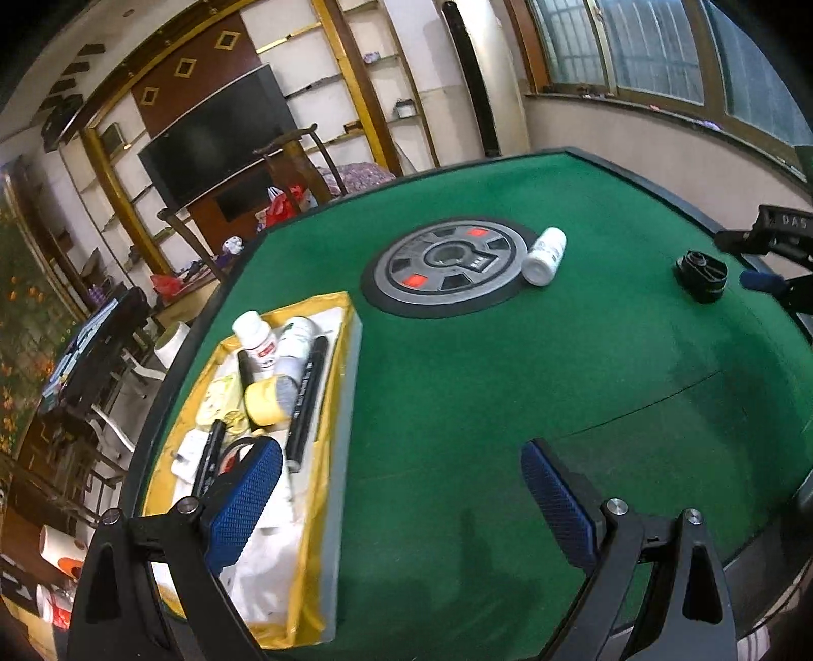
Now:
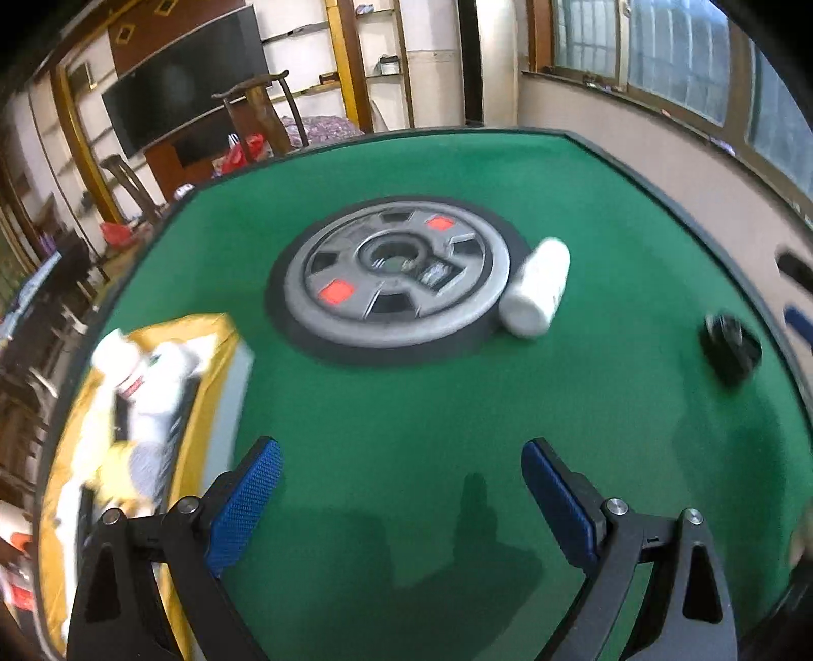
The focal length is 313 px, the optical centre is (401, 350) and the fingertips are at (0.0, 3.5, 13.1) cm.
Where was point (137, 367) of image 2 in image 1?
[268, 337]
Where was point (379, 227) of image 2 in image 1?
[435, 240]
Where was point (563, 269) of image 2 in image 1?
[559, 242]
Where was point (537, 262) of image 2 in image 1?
[542, 241]
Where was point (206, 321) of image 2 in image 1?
[327, 298]
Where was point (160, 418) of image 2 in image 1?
[297, 361]
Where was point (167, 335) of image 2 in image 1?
[292, 314]
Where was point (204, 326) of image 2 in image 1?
[326, 302]
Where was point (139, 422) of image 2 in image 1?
[280, 365]
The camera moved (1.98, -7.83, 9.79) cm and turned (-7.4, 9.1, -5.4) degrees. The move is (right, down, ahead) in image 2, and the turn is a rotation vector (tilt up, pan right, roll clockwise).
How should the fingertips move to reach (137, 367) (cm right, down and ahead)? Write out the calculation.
Same point in image 1: (268, 337)
Lens distortion: too large to triangulate
Depth ~ 17.5 cm
Right of the camera ~ -20.2 cm
Down from the camera ~ 1.3 cm
From the fingertips = (right, down, depth) - fingertips = (-20.2, 1.3, 17.5) - (0.0, 3.5, 13.1) = (-20.2, -2.2, 4.4) cm
Between the fingers? no
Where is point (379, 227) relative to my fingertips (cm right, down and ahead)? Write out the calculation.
Same point in image 1: (435, 240)
Lens distortion: small
With the camera's turn undone = (435, 240) rotated by (7.4, -9.1, 5.4) degrees = (398, 195)
Disparity in y = 195 - 227 = -32 px
Pixels from centre = 195 - 350 = -155 px
Depth = (focal length * move down - pixels from centre * move ahead) / disparity = (313 * (-7.83) - (-155) * 9.79) / (-32) = (-2450.79 - (-1517.45)) / (-32) = -933.34 / (-32) = 29.2 cm
Right of the camera ~ -2.1 cm
Down from the camera ~ -12.2 cm
From the fingertips = (right, down, depth) - fingertips = (-2.1, -12.2, 29.2) - (0.0, 3.5, 13.1) = (-2.1, -15.7, 16.1) cm
Between the fingers? no
